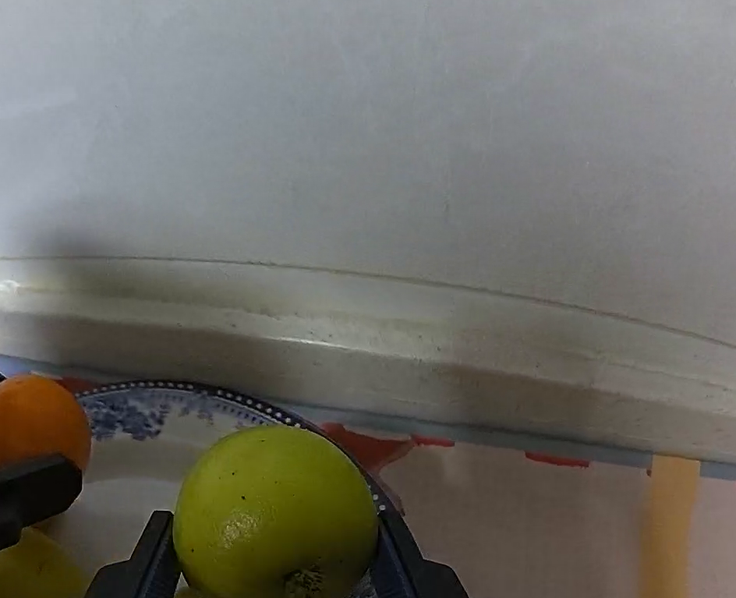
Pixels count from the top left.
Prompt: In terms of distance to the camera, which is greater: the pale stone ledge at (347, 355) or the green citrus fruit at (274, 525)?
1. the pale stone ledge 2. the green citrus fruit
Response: 1.

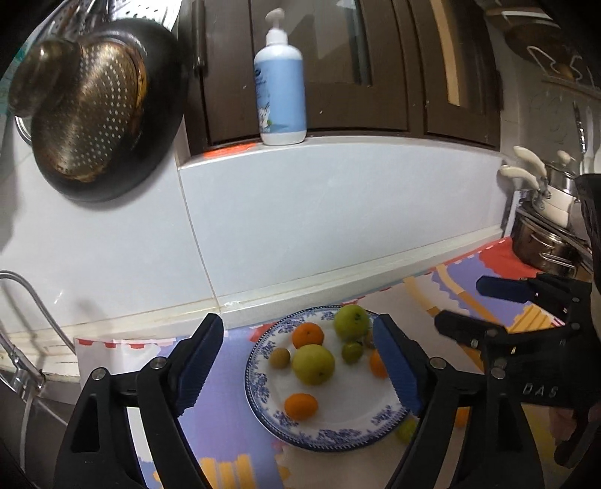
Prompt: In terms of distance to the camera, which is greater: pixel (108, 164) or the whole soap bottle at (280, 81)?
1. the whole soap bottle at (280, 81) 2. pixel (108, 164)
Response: 1.

